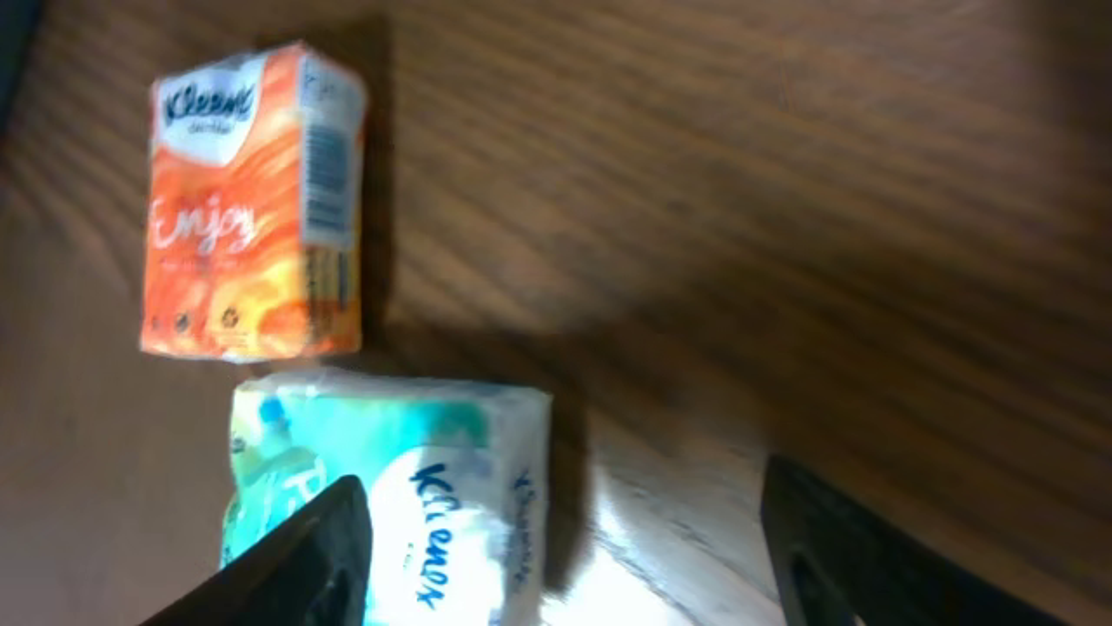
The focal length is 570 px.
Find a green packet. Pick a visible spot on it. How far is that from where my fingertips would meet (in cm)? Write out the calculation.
Where the fingertips would meet: pixel (549, 517), depth ≈ 9.5 cm
Green packet: pixel (438, 440), depth ≈ 10.7 cm
Forward = object depth - fingertip depth = 10.7 - 9.5 = 1.2 cm
Right of the fingertips ≈ -2.1 cm
Down from the fingertips ≈ -1.0 cm
Distance = √(forward² + right² + down²) = √(1.2² + (-2.1)² + (-1.0)²) = 2.6 cm
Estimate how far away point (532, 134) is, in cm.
13.5
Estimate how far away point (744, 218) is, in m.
0.116
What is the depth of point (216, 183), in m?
0.136
